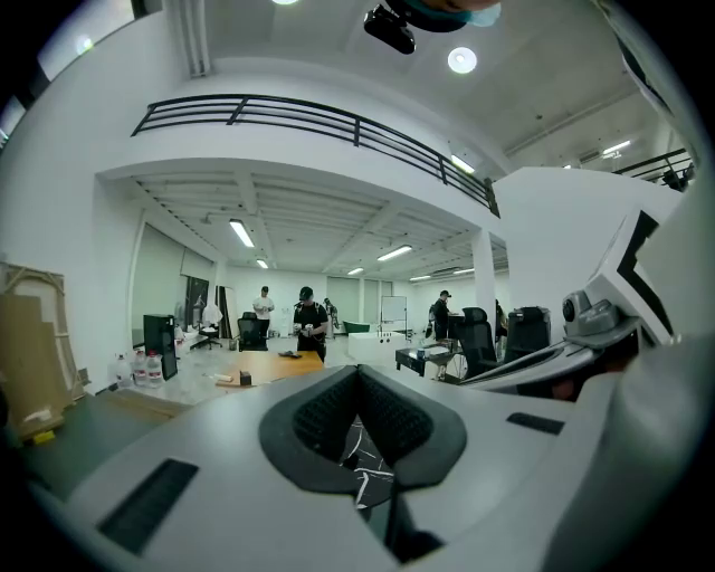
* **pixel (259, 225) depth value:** 9.5ft
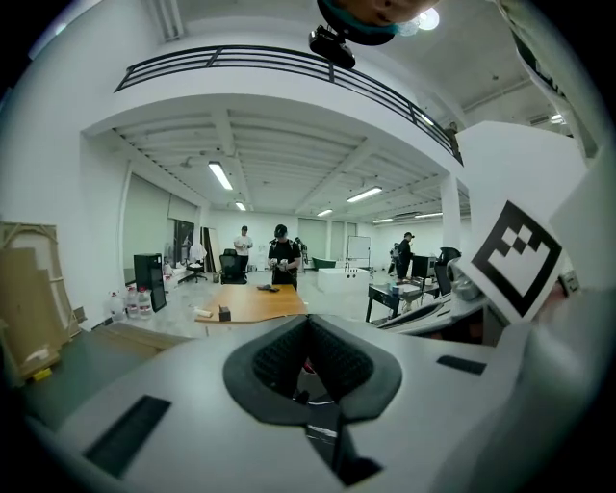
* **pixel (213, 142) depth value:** 6.0ft
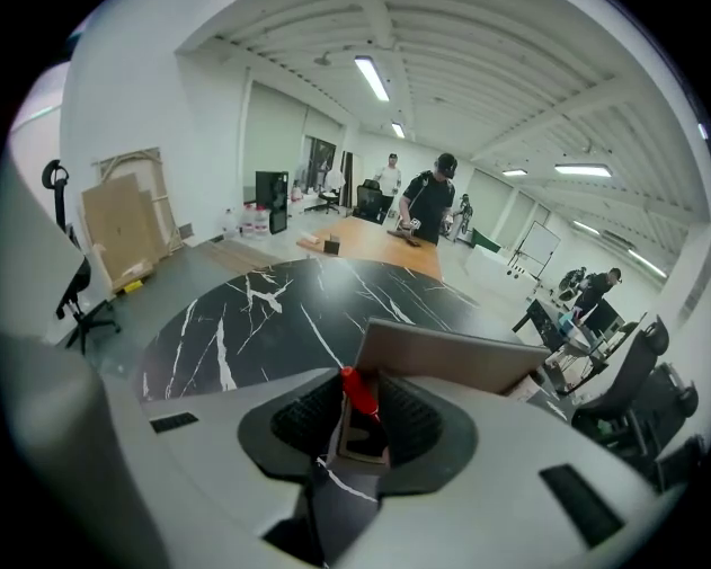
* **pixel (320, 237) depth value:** 4.1ft
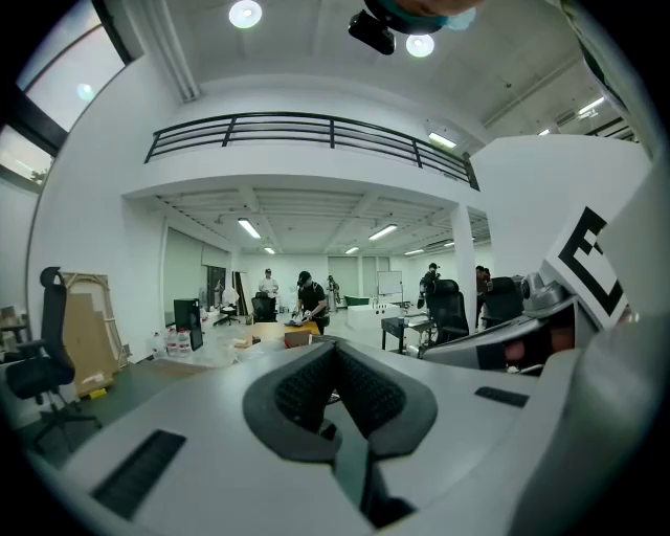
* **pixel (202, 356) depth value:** 7.5ft
